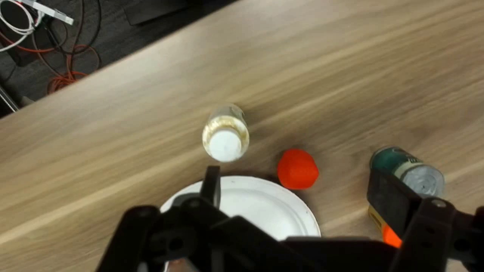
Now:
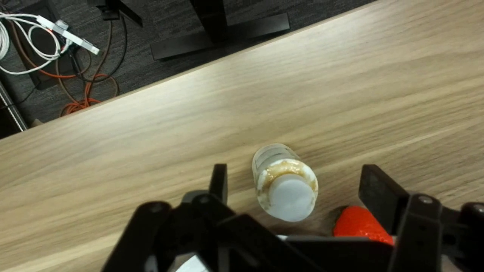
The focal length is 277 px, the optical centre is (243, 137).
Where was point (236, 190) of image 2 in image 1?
[198, 145]
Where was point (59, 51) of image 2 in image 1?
[33, 24]
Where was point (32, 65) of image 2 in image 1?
[8, 41]
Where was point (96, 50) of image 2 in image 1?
[70, 20]
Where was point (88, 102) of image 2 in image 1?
[72, 75]
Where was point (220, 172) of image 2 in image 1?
on the gripper
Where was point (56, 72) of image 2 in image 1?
[34, 46]
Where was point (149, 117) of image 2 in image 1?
[119, 90]
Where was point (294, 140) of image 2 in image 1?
[241, 99]
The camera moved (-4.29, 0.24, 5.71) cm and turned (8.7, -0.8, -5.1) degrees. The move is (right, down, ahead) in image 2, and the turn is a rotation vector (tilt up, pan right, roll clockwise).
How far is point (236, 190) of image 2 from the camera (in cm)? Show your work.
Same point in image 1: (198, 145)
Lens distortion: small
Corrected for the turn = (198, 145) rotated by (-8.7, 0.8, 5.1) degrees = (199, 184)
Parallax in x = 199 - 236 = -37 px
Pixels from centre = 199 - 243 = -44 px
Depth = (focal length × move right - pixels from centre × move ahead) / parallax = (277 × (-4.29) - (-44) × 5.71) / (-37) = (-1188.33 - (-251.24)) / (-37) = -937.09 / (-37) = 25.3 cm
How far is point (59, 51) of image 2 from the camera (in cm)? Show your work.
Same point in image 1: (33, 24)
Lens distortion: small
Corrected for the turn = (33, 24) rotated by (-8.7, 0.8, 5.1) degrees = (58, 55)
Parallax in y = 55 - 51 = 4 px, too small to triangulate
Estimated depth ≈ 125.7 cm
